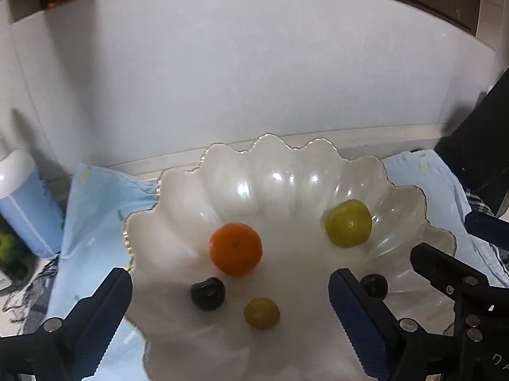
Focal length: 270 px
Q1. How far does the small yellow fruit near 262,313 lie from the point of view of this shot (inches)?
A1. 7.4 in

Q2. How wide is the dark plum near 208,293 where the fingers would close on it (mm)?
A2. 29 mm

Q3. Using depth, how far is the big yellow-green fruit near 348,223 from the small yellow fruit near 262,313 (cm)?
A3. 11.4 cm

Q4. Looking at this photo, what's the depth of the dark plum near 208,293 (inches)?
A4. 8.0 in

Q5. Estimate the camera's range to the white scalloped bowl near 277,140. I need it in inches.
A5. 11.4 in

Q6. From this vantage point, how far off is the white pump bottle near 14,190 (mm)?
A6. 180 mm

